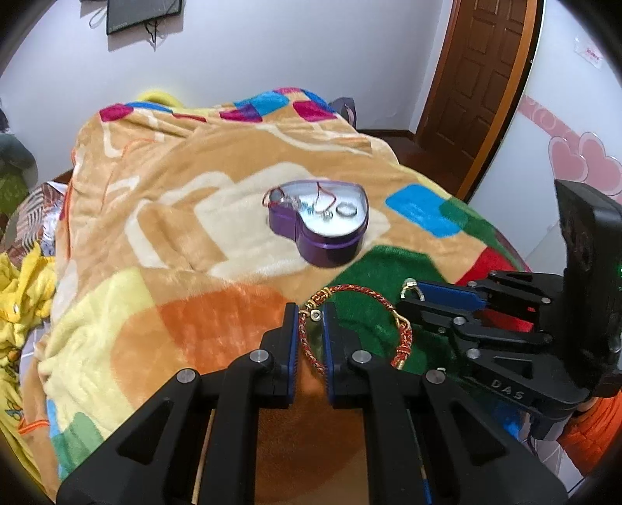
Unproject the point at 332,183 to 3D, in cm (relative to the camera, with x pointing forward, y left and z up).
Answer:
(25.2, -2.2, 7.3)

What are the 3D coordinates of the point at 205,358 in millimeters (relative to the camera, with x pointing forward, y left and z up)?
(114, 59, -60)

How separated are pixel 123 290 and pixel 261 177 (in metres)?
0.20

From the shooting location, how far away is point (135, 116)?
37.1 centimetres

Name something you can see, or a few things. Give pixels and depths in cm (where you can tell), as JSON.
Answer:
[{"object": "colourful plush blanket", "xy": [175, 241], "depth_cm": 20.2}, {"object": "red-and-gold braided bracelet", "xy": [366, 299]}, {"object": "brown door", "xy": [478, 78], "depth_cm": 106.4}, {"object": "purple heart-shaped tin", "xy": [323, 225], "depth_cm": 20.1}]

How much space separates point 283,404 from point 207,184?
0.834ft

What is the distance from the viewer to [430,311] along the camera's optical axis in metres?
0.14

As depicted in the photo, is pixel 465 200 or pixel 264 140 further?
pixel 465 200

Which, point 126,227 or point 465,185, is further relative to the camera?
point 465,185

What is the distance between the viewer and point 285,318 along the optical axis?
103 mm

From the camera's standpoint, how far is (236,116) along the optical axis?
1.941ft

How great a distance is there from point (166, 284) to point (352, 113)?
1.44m

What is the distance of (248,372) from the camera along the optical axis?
6.9 cm

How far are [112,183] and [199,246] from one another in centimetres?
30.2

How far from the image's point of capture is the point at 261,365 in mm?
73

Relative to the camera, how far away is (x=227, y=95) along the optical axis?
108.1 centimetres

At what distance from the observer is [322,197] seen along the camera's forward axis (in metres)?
0.24
